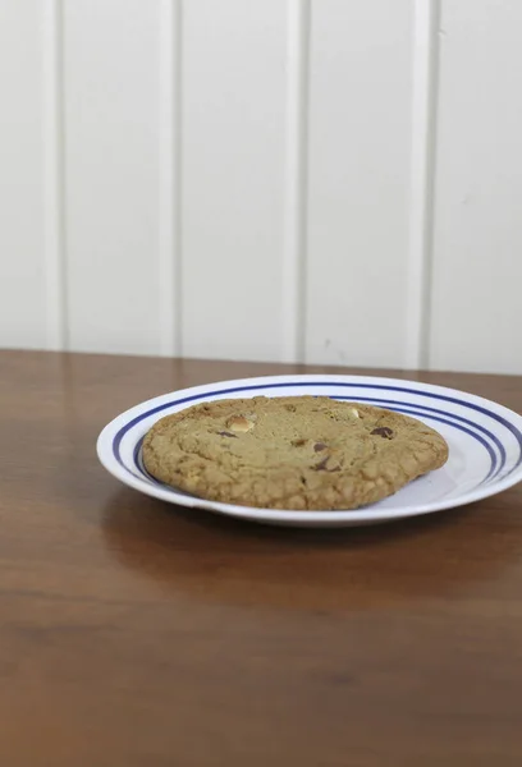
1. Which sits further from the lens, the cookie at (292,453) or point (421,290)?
point (421,290)
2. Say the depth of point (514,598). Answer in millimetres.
518 mm
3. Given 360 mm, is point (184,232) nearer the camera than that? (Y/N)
N
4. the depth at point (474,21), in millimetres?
813 mm
